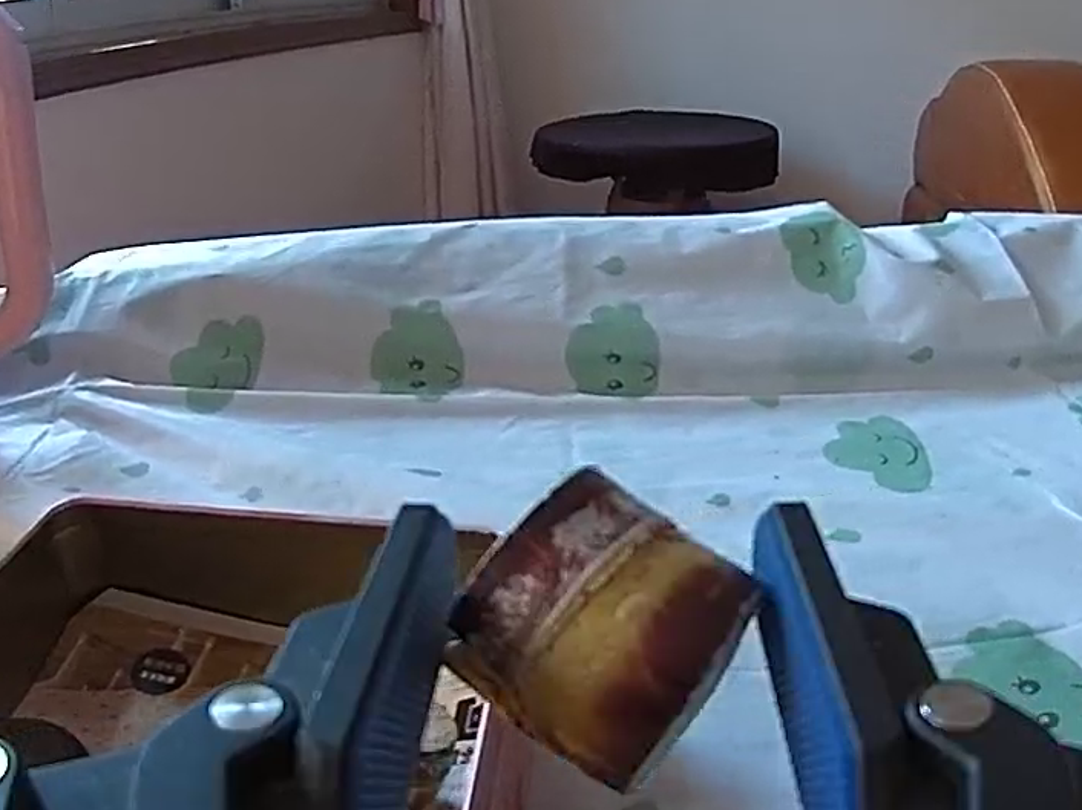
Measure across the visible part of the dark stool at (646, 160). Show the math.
Real size ≈ 56.3 cm
Edges: (532, 160), (777, 160)
Size in pixels = 777 - 532 = 245 px
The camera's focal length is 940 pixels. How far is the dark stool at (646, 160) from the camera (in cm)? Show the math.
Depth = focal length · real size / size in pixels = 940 · 56.3 / 245 = 216.0 cm
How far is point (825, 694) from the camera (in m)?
0.08
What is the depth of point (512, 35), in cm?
258.3
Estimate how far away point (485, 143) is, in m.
2.40
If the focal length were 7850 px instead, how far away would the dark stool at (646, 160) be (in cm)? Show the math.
Depth = focal length · real size / size in pixels = 7850 · 56.3 / 245 = 1803.9 cm
